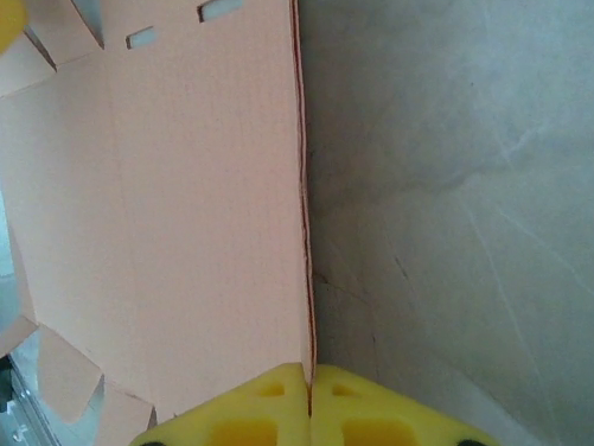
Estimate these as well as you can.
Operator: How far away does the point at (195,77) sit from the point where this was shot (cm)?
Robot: 14 cm.
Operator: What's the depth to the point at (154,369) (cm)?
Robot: 19 cm.
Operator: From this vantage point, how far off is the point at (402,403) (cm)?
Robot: 7 cm.
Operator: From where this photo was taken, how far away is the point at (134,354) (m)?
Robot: 0.20 m.
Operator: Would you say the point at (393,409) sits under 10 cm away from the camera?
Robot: Yes.
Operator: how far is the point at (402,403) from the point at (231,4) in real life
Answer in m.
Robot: 0.10 m.
